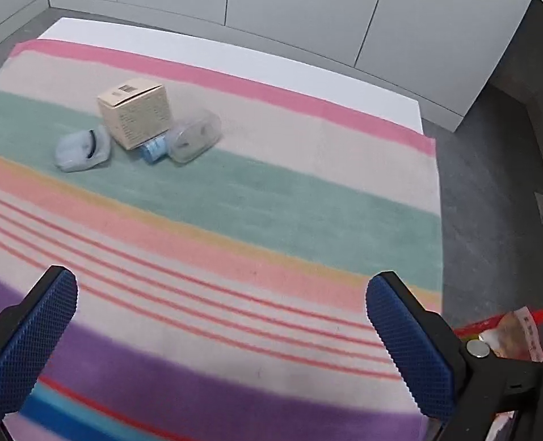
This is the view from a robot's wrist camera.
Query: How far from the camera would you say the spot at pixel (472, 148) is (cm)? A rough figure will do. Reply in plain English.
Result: Roughly 112 centimeters from the viewpoint.
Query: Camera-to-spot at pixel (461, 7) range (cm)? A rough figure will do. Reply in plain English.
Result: Around 76 centimeters.
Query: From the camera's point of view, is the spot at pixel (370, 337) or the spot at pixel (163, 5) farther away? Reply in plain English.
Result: It's the spot at pixel (163, 5).
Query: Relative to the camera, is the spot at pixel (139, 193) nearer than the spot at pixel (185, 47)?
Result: yes
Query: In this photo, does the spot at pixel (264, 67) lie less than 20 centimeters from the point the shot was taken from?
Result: no
